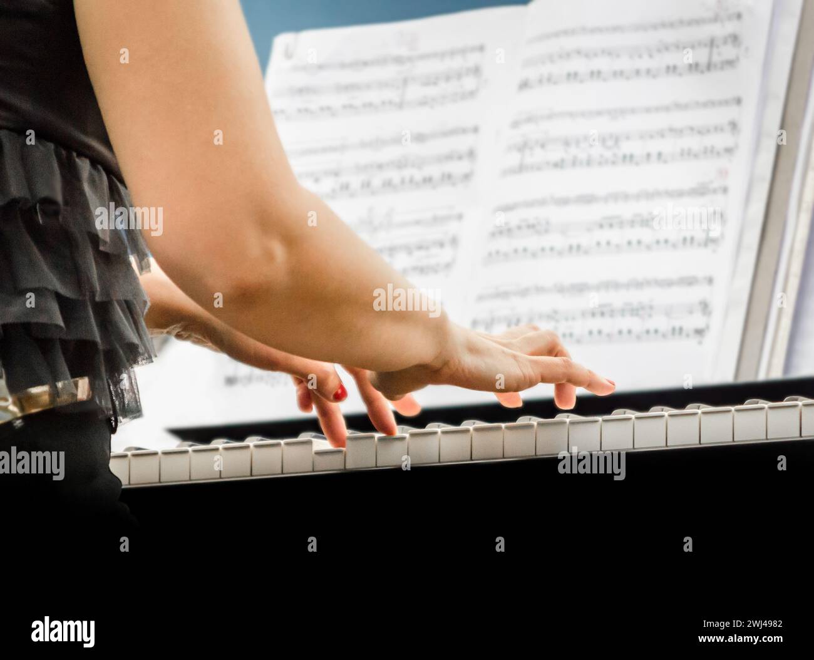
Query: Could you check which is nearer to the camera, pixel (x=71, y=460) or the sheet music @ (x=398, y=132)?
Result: pixel (x=71, y=460)
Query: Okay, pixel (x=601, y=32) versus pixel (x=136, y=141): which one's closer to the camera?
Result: pixel (x=136, y=141)
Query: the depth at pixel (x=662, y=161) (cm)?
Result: about 92.8 centimeters
